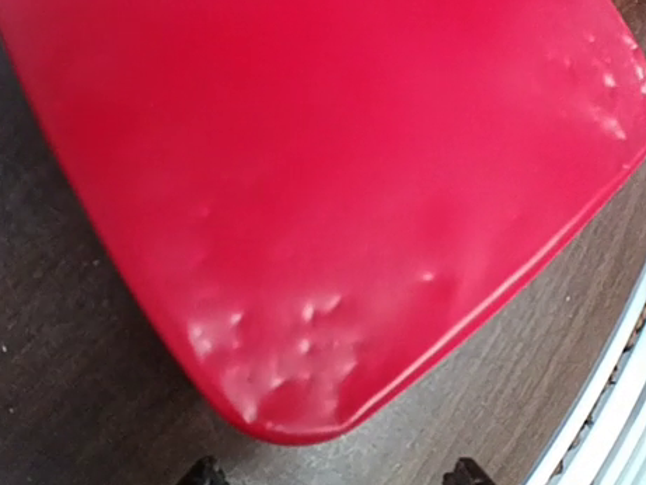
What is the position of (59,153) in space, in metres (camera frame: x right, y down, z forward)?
(-0.053, -0.018, 0.084)

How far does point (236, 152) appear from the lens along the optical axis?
0.305 feet

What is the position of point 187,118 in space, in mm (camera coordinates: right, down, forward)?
(-28, -25, 91)

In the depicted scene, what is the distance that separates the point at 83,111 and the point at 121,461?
112 millimetres

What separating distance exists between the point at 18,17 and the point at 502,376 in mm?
202

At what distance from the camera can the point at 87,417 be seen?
0.13m

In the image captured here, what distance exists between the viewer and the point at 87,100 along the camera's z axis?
3.39 inches

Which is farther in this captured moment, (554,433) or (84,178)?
(554,433)

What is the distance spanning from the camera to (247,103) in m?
0.10

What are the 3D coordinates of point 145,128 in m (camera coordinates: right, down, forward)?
(-0.036, -0.023, 0.089)

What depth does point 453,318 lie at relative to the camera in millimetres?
100

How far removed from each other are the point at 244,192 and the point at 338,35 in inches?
1.71

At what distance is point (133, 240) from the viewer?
0.09 meters

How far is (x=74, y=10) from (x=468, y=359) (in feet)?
0.57

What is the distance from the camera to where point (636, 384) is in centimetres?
20.4

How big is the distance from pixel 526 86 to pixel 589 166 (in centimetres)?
2.9

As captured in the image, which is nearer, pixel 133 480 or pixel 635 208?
pixel 133 480

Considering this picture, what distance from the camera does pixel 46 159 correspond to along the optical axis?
14.0cm

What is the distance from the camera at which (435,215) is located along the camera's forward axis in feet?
0.33

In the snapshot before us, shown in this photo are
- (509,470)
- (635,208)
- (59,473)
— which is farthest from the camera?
(635,208)

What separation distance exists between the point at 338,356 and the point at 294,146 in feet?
0.14

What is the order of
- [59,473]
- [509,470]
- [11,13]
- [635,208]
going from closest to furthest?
[11,13] → [59,473] → [509,470] → [635,208]

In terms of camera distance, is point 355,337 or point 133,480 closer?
point 355,337
